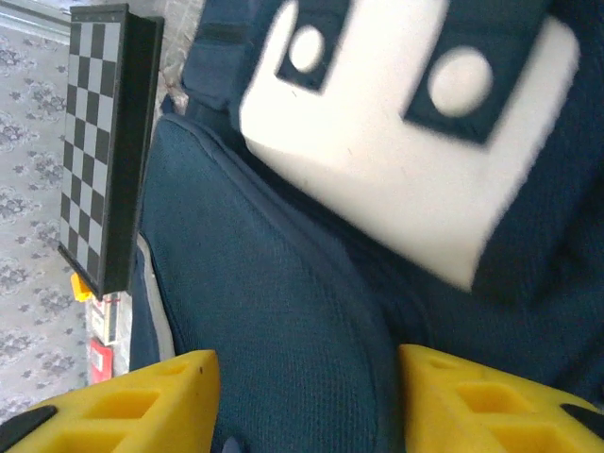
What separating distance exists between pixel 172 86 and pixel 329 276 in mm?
387

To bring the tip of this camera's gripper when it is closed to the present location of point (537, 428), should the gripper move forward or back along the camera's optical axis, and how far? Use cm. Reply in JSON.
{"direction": "back", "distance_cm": 3.5}

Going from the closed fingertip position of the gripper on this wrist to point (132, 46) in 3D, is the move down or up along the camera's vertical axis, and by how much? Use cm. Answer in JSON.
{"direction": "up", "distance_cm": 23.6}

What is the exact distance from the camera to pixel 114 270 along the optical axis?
480 millimetres

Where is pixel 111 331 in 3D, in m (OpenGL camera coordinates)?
(-0.284, -0.156, -0.544)

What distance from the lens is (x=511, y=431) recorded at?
2.30 inches

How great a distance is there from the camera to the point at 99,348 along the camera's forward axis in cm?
57.8

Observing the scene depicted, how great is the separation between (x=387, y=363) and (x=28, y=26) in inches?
29.39

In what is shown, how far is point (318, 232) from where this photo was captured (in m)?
0.113

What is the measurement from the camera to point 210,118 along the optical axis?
19.6 cm

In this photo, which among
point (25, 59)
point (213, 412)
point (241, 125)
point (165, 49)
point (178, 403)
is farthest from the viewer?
point (25, 59)

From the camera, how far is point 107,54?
426 millimetres

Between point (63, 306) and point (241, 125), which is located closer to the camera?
point (241, 125)

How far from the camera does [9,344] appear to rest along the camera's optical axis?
601 millimetres

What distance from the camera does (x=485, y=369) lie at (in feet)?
0.250

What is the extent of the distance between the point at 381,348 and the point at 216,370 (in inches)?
1.66

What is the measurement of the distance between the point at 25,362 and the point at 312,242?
73.1cm

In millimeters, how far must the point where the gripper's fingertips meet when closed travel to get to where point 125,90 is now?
426

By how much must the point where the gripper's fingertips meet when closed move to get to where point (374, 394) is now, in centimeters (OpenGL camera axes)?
(1.6, -0.4, 0.7)

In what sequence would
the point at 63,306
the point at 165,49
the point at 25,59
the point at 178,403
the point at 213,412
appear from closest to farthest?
the point at 178,403 → the point at 213,412 → the point at 165,49 → the point at 25,59 → the point at 63,306

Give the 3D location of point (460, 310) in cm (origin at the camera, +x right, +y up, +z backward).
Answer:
(4.2, -2.2, -9.7)

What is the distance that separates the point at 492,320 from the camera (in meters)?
0.093

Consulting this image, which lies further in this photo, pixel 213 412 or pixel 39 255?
pixel 39 255

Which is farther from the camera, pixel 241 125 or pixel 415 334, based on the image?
pixel 241 125

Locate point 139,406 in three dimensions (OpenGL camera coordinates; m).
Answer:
(-0.032, -0.035, -0.072)

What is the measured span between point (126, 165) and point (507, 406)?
1.525 ft

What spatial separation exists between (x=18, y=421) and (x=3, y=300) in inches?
27.25
